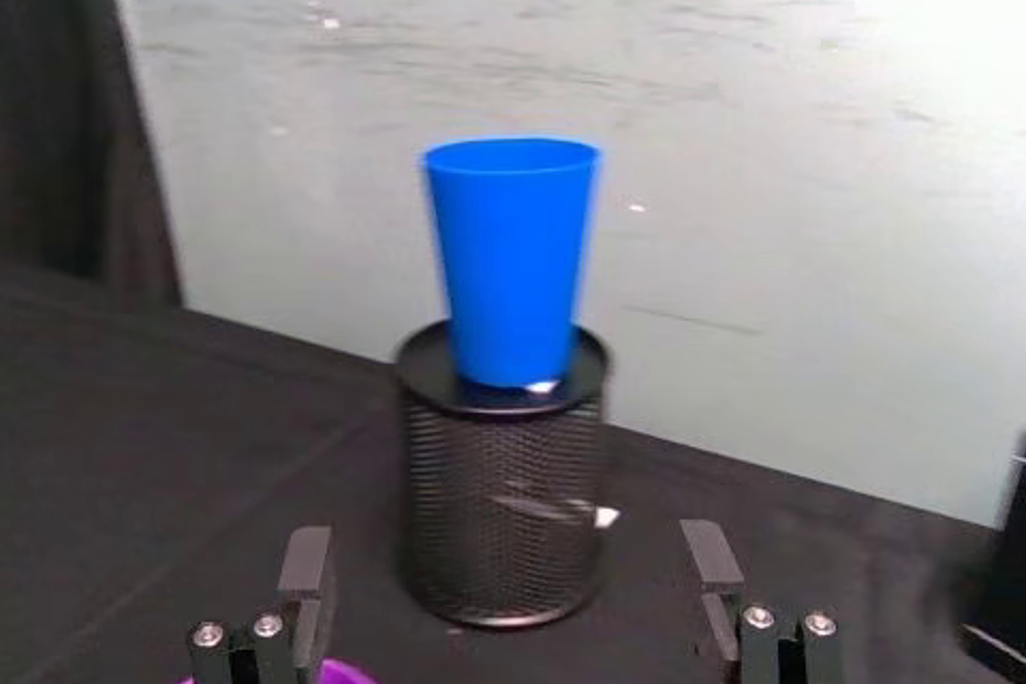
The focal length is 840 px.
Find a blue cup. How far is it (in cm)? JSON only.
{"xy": [514, 195], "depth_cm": 27.5}
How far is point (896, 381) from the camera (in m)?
0.637
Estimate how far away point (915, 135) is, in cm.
57.3
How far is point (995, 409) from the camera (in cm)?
60.5
